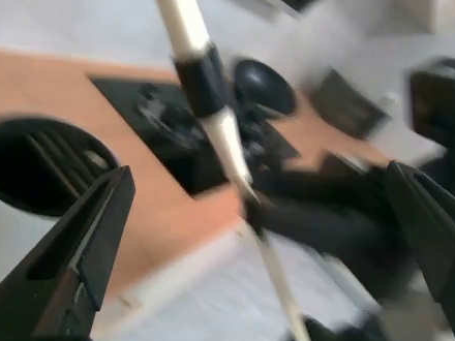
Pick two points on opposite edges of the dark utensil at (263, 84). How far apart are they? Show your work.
True size ≈ 23.6 cm
Edges: (234, 75), (294, 95)
Size in pixels = √((294 − 234)² + (95 − 75)²) = 63 px
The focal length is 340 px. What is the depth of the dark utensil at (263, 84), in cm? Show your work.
Depth = focal length × true size / size in pixels = 340 × 23.6 / 63 = 127.4 cm
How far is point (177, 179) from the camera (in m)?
0.739
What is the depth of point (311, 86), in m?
1.604
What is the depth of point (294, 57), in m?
1.563
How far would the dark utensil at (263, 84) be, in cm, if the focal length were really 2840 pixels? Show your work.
Depth = focal length × true size / size in pixels = 2840 × 23.6 / 63 = 1063.9 cm
